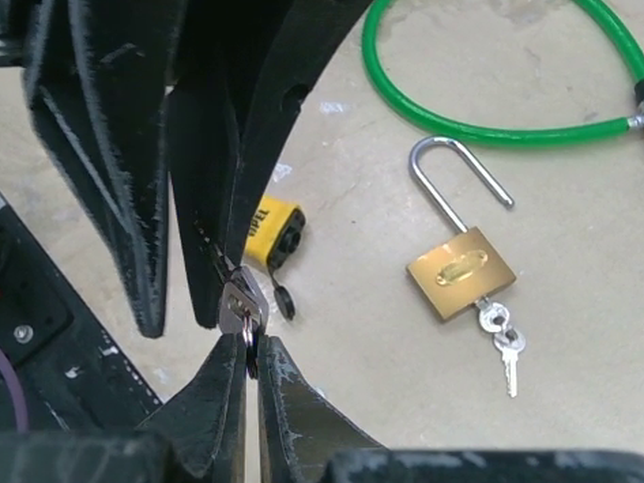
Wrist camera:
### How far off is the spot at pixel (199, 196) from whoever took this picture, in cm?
16.8

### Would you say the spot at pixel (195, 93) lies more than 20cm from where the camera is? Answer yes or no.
No

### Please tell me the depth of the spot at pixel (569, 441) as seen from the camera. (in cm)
36.9

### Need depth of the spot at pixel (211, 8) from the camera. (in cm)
14.0

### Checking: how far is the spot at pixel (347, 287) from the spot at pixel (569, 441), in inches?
6.5

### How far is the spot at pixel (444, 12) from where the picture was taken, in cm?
51.3

